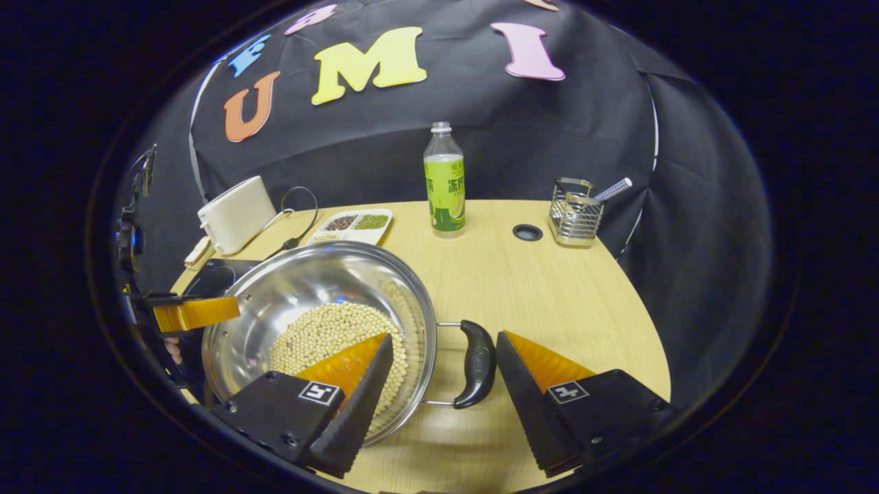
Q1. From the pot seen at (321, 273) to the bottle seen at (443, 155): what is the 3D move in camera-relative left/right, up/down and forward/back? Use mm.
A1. 155 millimeters to the right, then 192 millimeters up, then 46 millimeters forward.

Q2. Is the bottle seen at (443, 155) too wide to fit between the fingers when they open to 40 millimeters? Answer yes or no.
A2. Yes.

